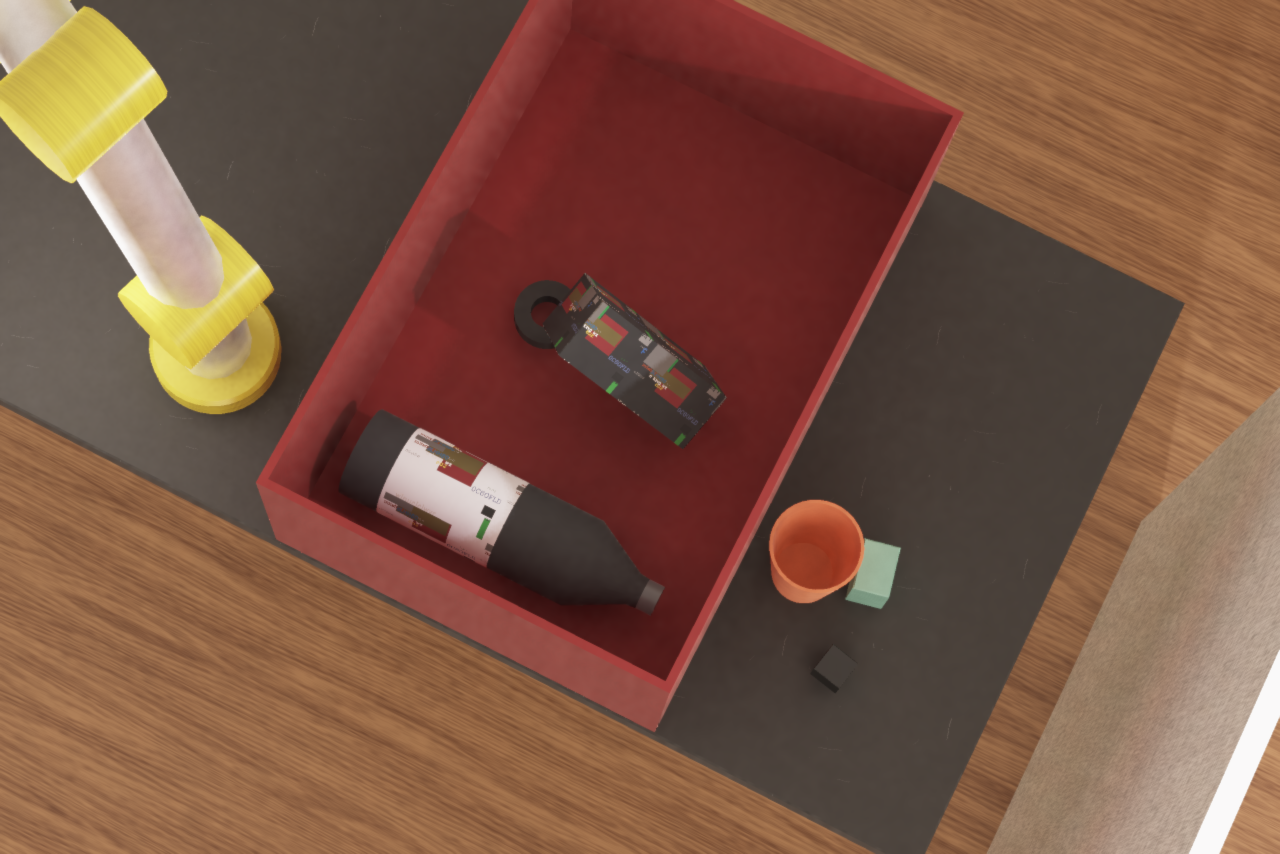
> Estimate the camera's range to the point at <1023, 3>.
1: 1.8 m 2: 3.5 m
2
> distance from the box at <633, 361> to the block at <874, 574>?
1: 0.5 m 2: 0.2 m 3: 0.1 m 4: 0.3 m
4
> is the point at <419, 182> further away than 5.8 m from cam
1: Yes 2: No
2
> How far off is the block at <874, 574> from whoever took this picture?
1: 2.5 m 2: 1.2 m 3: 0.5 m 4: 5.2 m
1
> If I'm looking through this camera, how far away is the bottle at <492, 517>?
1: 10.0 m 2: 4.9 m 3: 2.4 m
3
